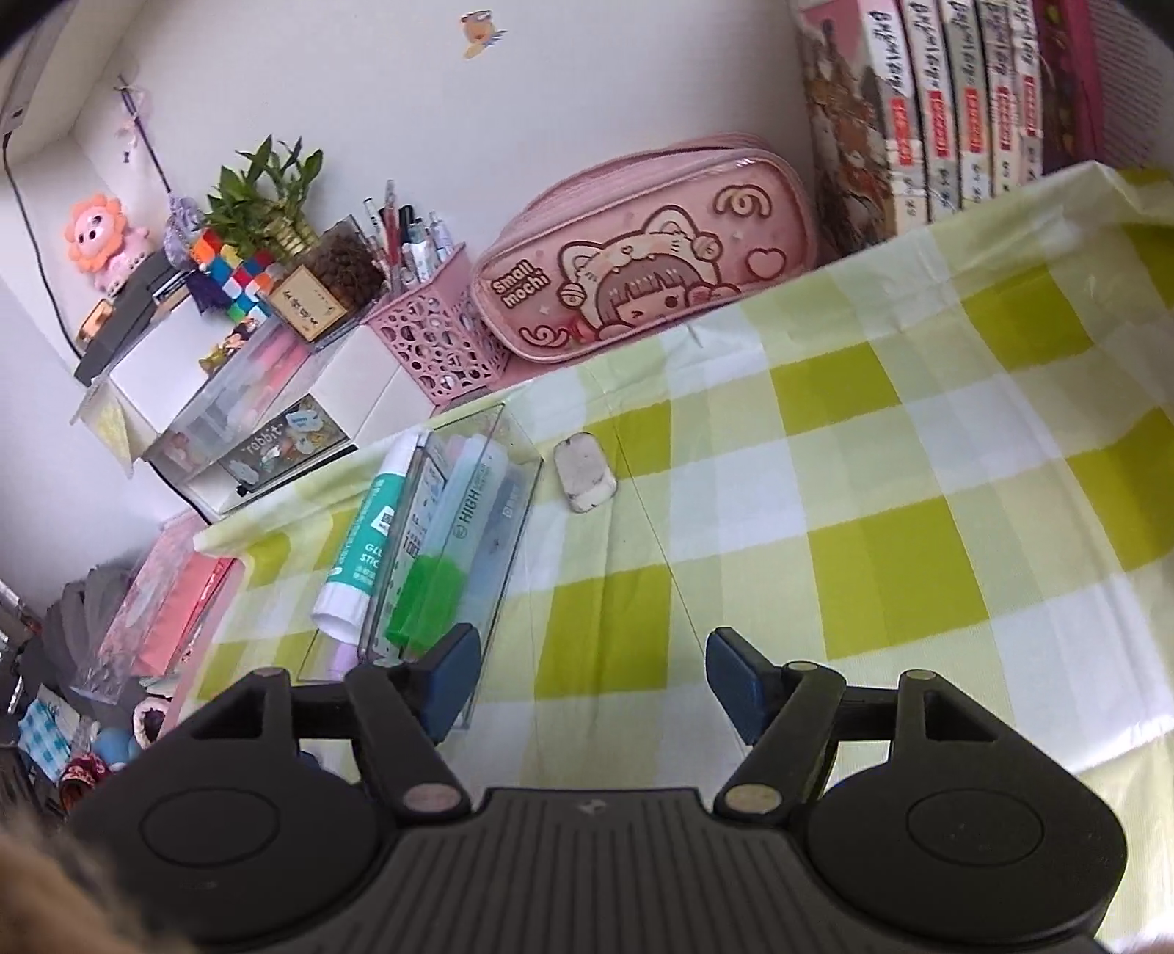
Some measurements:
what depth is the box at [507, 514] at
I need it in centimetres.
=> 27.6 cm
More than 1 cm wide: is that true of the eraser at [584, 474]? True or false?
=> true
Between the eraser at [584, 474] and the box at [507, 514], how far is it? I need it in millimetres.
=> 44 mm
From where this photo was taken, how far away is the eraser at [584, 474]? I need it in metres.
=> 0.272 m
